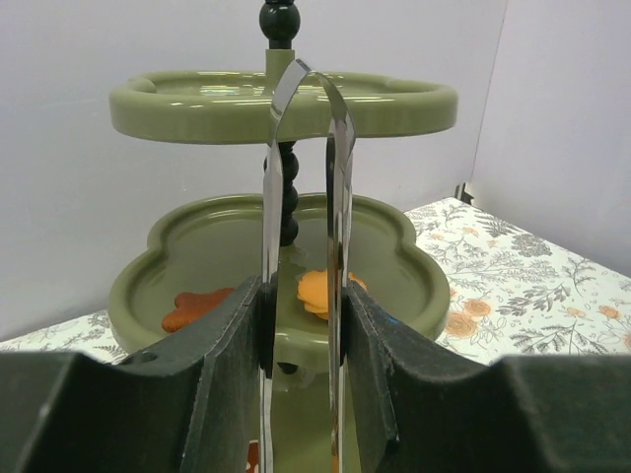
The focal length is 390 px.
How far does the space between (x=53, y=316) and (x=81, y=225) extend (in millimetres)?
119

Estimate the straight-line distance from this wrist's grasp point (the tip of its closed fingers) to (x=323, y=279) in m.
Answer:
0.090

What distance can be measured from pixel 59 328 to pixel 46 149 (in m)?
0.201

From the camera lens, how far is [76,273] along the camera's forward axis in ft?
1.408

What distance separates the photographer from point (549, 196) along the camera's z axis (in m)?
0.598

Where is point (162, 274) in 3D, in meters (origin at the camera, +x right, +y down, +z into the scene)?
(-0.101, 0.024, 0.267)

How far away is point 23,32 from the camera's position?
31.5 cm

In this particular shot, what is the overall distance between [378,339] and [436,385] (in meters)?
0.047

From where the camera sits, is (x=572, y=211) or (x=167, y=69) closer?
(x=167, y=69)

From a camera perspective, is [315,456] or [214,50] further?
[214,50]

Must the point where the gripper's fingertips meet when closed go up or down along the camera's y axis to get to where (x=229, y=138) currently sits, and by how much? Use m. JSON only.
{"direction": "up", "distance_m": 0.057}

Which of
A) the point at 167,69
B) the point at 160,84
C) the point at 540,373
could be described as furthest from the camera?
the point at 167,69

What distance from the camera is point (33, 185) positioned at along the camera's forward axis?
36.8 cm

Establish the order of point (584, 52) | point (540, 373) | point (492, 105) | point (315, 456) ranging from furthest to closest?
1. point (492, 105)
2. point (584, 52)
3. point (315, 456)
4. point (540, 373)

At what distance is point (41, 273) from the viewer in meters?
0.409

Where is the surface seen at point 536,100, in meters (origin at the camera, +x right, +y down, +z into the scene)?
(0.348, -0.212, 0.580)

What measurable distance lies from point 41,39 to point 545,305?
0.564 m

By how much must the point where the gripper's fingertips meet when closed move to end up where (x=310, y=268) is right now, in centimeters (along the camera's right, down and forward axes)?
(0.3, 0.1, 11.5)

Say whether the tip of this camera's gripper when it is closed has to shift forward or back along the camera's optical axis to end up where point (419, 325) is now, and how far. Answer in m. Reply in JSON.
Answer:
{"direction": "forward", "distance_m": 0.062}

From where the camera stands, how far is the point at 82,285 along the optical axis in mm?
439

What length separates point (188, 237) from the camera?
0.316 meters

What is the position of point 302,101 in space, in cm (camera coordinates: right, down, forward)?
(-0.2, -5.7, 15.7)

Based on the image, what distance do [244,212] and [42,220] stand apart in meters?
0.213

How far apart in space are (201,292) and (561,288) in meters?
0.433

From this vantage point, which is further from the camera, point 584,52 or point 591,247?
point 591,247

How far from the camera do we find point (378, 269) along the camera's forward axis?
0.894 ft

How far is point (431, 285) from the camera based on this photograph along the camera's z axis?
0.247m
